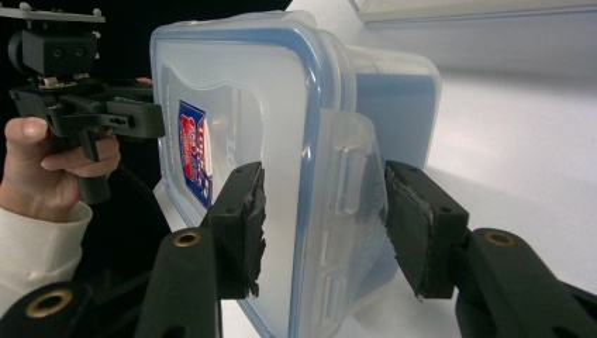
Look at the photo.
Distance from camera: which is greater, point <61, 88> or point <403, 207>?
A. point <61, 88> B. point <403, 207>
-> A
Tell me if point <338, 178> is nearer to the camera than 1 inch.
A. Yes B. No
-> B
Camera-to-point <304, 199> range?
A. 2 inches B. 6 inches C. 3 inches
-> C
Next, the distance between point <338, 178> and point <83, 82>.
A. 4 inches B. 10 inches C. 3 inches D. 7 inches
-> B
Of the two, point <83, 82> and point <430, 321>, which one is farther back?
A. point <430, 321> B. point <83, 82>
-> B
